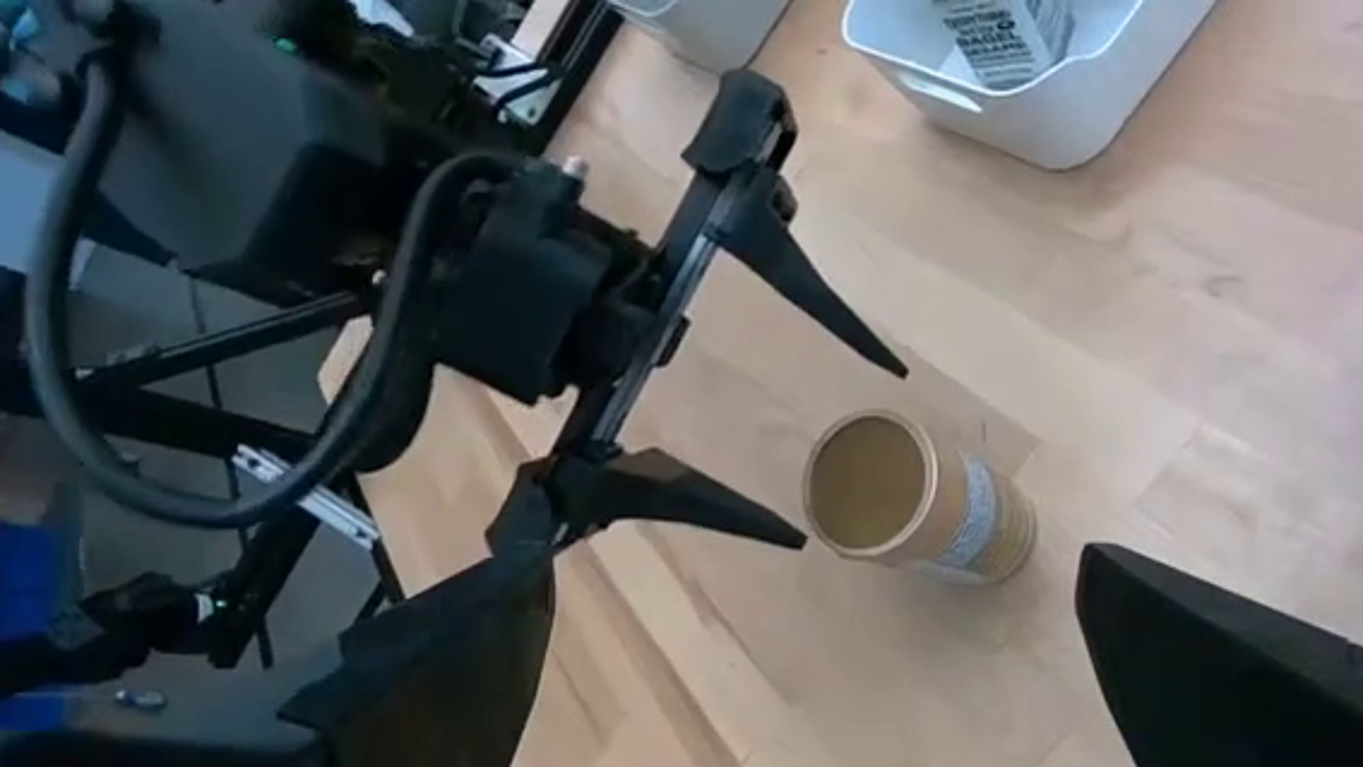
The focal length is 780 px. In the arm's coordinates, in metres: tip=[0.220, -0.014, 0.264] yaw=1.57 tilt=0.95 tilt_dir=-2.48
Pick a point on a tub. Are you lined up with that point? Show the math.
Tub: at (895, 491)
Where the gripper would land if it went straight down: (1218, 657)
Offset right in the image ~ -0.077 m
Offset up in the image ~ 0.059 m
Image right, in the arm's axes = (cos(yaw), sin(yaw)) = (cos(1.57), sin(1.57)) = (0.001, 1.000)
Image up, in the arm's axes = (-sin(yaw), cos(yaw)) = (-1.000, 0.001)
Move = offset right * image right + offset up * image up = -0.077 * (0.001, 1.000) + 0.059 * (-1.000, 0.001) = (-0.059, -0.077) m
Target = tip + move = (0.220, -0.014) + (-0.059, -0.077) = (0.161, -0.091) m
Distance to move = sqrt((-0.059)**2 + (-0.077)**2) = 0.097 m
Lined up (within 0.02 m)? 0.097 >= 0.02, so no
